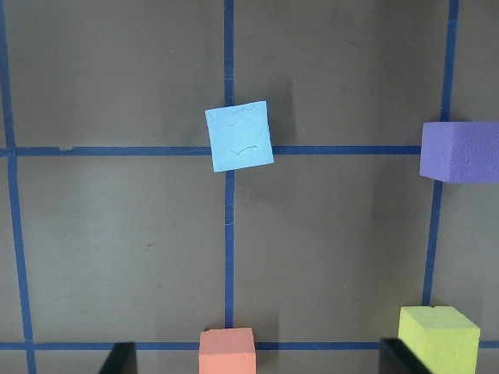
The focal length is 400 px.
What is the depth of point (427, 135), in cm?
42.9
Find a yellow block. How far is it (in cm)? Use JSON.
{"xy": [437, 341], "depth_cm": 41.9}
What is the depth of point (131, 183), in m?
0.45
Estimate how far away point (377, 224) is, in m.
0.46
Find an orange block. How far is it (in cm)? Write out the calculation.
Location: (228, 364)
Edge pixels: (199, 365), (256, 365)
Size in the image = 256 - 199 = 57 px
True size ≈ 6.0 cm
Distance from the camera = focal length × true size / size in the image = 400 × 6.0 / 57 = 42.1 cm
